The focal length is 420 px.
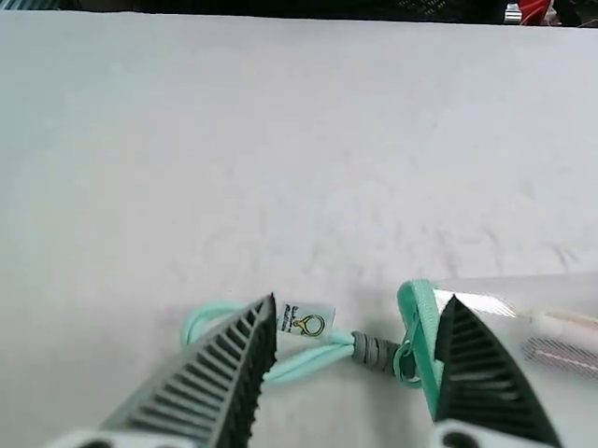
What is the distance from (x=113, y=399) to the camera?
22.7 cm

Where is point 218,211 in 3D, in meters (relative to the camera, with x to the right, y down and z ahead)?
(-0.048, -0.006, 0.286)

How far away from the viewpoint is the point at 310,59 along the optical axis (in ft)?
1.18

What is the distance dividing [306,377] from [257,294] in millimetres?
56

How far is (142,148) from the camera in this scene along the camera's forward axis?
0.31m

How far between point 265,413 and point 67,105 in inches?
10.49

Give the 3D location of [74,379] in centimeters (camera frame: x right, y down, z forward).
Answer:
(-11.7, 8.6, 23.1)

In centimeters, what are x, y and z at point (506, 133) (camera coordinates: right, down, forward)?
(16.6, -6.7, 32.7)

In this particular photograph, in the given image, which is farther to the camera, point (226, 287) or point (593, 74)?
point (593, 74)

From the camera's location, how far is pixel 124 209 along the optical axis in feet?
0.94

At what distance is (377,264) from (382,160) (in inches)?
3.22

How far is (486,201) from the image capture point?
11.61 inches

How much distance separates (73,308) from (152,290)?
4.5 centimetres

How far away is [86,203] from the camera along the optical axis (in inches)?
11.23

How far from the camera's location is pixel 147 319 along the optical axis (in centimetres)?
24.9

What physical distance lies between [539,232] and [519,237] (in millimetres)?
16

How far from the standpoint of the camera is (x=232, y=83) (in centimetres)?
35.0

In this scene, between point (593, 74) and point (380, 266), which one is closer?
point (380, 266)

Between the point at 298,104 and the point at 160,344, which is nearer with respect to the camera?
the point at 160,344

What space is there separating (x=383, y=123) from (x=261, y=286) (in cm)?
15.7

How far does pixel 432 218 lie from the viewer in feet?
0.94
